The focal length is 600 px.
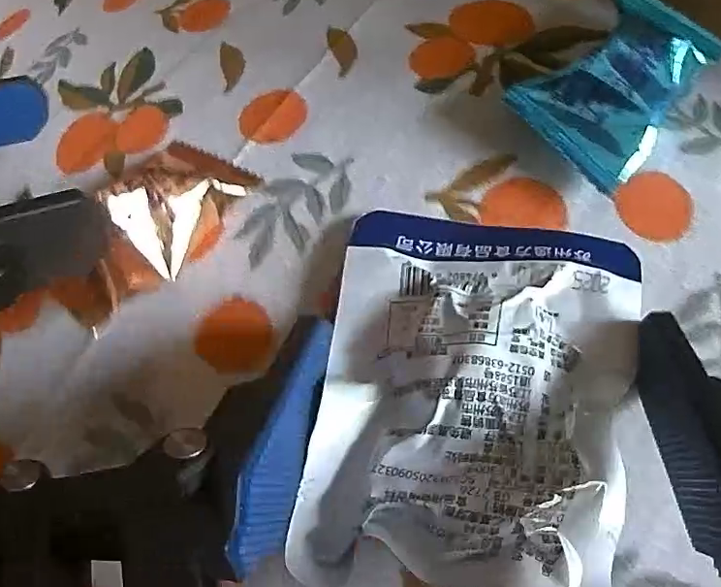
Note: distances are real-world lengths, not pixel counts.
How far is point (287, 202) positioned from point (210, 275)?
27 millimetres

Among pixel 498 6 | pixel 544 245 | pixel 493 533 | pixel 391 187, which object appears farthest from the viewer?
pixel 498 6

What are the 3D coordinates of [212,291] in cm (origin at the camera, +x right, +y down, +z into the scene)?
(-3.6, 0.0, 14.5)

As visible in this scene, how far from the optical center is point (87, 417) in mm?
135

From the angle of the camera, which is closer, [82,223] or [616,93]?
[82,223]

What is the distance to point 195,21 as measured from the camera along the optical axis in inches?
7.71

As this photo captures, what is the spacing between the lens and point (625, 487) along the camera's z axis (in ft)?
0.351

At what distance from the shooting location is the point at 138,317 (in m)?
0.145

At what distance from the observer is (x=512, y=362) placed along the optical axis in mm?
104

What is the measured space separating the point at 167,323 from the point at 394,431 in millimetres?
67

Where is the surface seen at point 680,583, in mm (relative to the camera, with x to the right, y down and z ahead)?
(58, 61, 96)

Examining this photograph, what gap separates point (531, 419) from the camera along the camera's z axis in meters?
0.101

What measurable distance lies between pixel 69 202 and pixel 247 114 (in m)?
0.075

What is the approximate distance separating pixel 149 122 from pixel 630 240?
0.144m

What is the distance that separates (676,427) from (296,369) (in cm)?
6.5

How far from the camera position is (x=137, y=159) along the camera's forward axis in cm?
16.9

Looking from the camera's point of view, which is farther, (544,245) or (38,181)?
(38,181)

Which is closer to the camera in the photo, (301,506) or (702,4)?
(301,506)

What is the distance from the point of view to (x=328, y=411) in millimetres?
113

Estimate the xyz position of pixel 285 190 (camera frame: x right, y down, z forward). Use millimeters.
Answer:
(-20, -26, 154)

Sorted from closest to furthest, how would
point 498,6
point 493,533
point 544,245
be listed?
point 493,533 → point 544,245 → point 498,6

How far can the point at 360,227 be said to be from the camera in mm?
138

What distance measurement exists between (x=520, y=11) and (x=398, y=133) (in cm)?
6.3
